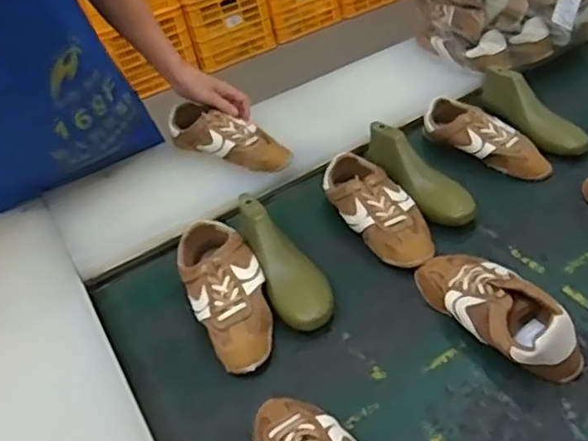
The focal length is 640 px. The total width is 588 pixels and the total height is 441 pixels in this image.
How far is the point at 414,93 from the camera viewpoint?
4.121 feet

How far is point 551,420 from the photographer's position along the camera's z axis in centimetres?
69.9

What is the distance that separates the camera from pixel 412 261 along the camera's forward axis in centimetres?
88.7

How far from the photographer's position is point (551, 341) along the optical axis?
699 mm

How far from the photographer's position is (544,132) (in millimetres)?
1046

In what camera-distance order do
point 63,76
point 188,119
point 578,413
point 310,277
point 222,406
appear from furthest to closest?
point 188,119 > point 63,76 > point 310,277 > point 222,406 > point 578,413

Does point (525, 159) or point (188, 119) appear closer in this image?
point (525, 159)

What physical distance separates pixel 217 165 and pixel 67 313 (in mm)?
327

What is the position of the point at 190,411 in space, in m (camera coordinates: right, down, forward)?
(-0.119, 0.224, 0.809)

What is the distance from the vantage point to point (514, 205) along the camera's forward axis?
3.285ft

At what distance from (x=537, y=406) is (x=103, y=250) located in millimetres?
657

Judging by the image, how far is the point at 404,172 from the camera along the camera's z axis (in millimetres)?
1003

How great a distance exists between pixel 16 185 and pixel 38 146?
0.293 ft

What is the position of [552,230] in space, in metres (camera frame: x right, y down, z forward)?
(0.399, 0.016, 0.948)

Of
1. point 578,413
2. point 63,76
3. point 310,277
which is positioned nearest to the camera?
point 578,413

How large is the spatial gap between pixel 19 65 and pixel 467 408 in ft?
2.503

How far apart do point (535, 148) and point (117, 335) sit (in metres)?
0.710

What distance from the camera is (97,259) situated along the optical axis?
0.998 metres

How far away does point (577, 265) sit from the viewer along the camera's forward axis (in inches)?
33.54

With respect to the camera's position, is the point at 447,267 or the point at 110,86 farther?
the point at 110,86

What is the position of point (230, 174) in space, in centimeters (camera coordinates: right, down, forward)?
(-10.2, -7.9, 107.0)

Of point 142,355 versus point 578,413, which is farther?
point 142,355

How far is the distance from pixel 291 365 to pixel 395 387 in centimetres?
13.4
